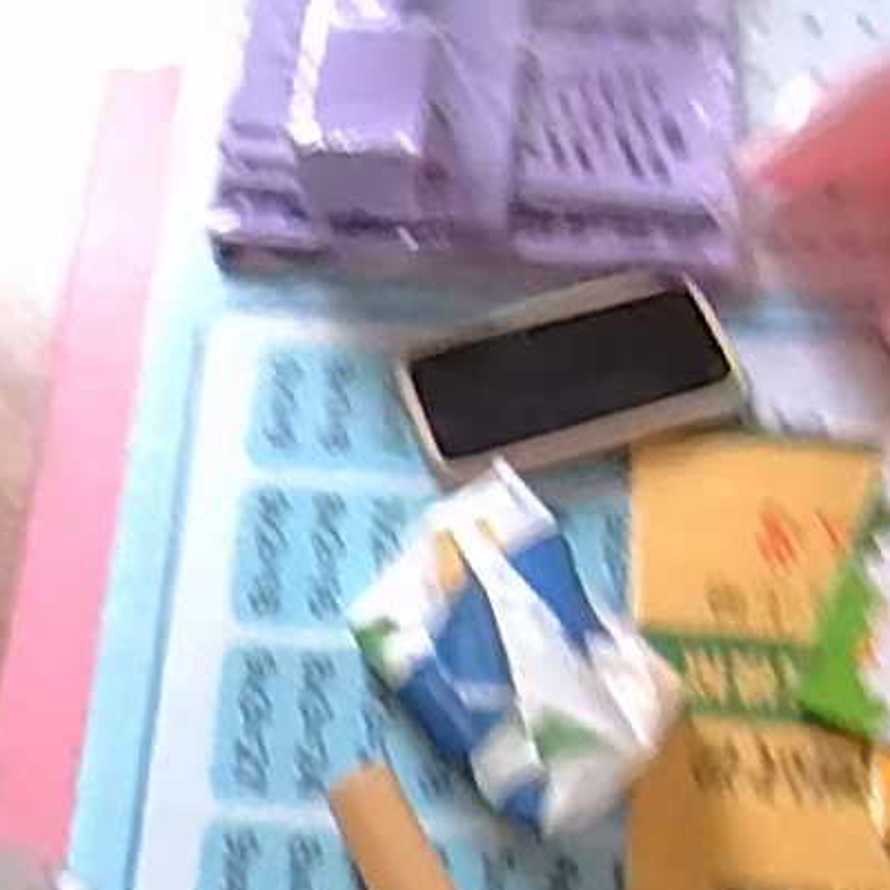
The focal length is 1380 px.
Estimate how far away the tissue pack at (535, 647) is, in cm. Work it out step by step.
Edge pixels: (408, 528), (623, 794)
Physical size parallel to the image plane ~ 13.0 cm
Size in pixels = sqrt((623 - 408)**2 + (794 - 528)**2) = 342 px
Depth = focal length * physical size / size in pixels = 1380 * 13.0 / 342 = 52.5 cm
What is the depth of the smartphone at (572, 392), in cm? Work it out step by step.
Edge pixels: (408, 414), (723, 334)
Physical size parallel to the image plane ~ 14.3 cm
Size in pixels = sqrt((723 - 408)**2 + (414 - 334)**2) = 325 px
Depth = focal length * physical size / size in pixels = 1380 * 14.3 / 325 = 60.7 cm
